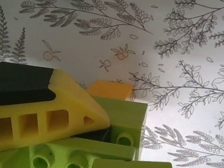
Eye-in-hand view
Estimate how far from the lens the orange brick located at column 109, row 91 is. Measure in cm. 18.8 cm
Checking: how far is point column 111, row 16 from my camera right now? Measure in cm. 19.9 cm
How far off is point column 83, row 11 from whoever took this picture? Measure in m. 0.203 m
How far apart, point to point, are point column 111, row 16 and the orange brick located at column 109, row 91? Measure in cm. 5.9 cm
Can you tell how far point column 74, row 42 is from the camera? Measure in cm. 21.1 cm
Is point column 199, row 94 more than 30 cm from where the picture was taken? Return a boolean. False
